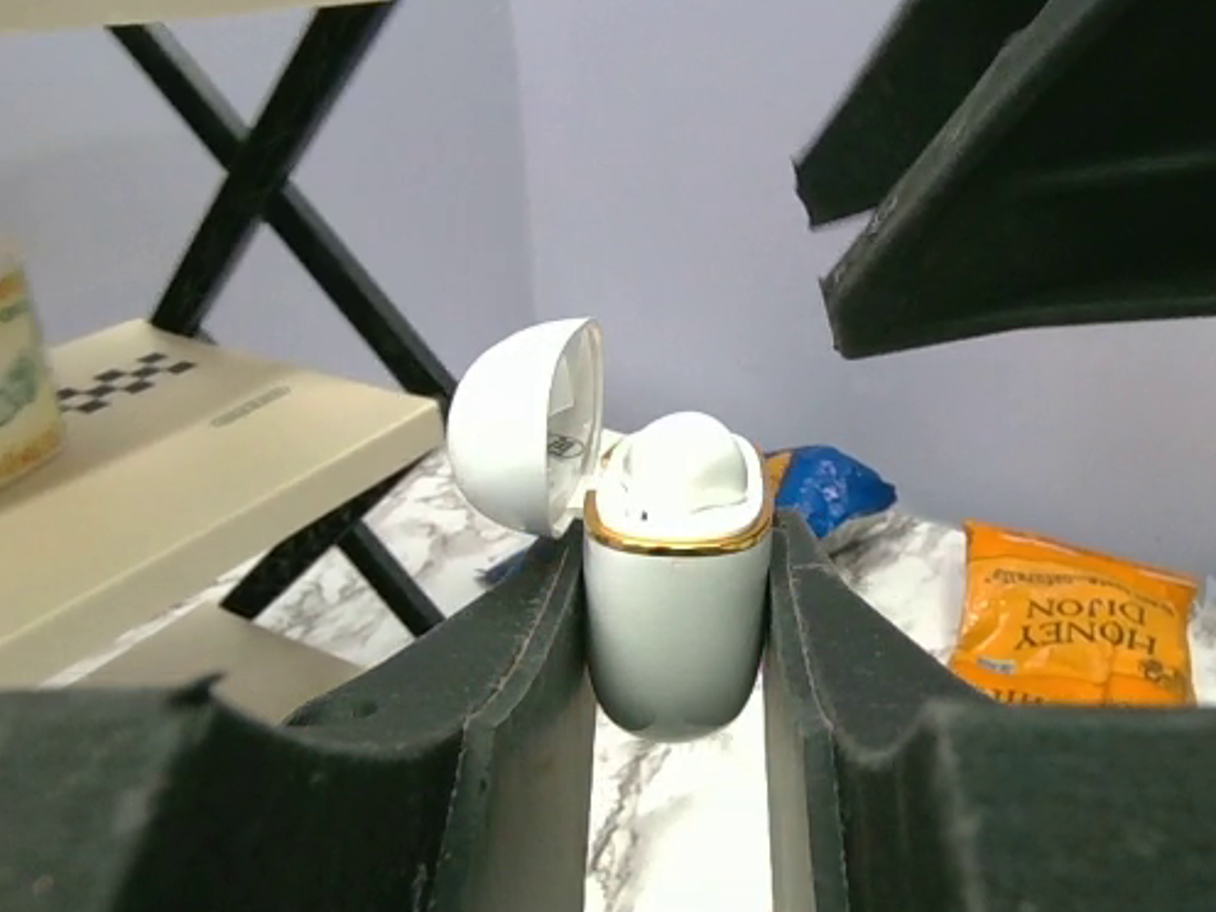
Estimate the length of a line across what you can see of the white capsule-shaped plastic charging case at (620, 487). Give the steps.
Actual size ≈ 5.2 cm
Edges: (520, 332), (752, 690)
Size in pixels = √((752 - 520)² + (690 - 332)²) = 427 px
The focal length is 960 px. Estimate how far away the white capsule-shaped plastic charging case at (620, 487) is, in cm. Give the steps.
Distance from the camera = focal length × actual size / size in pixels = 960 × 5.2 / 427 = 11.7 cm
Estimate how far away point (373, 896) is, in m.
0.053
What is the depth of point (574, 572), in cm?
11.4
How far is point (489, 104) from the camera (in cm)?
87.5
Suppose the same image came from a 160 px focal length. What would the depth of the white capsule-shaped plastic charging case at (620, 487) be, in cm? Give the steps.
Distance from the camera = focal length × actual size / size in pixels = 160 × 5.2 / 427 = 1.9 cm
